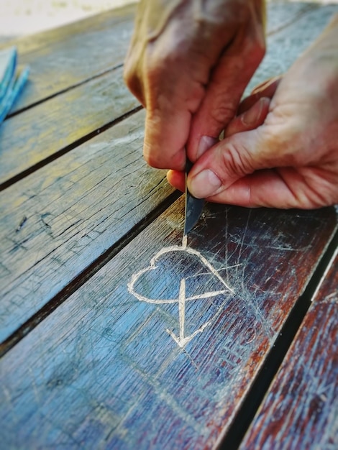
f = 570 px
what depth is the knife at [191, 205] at About 11.3in.
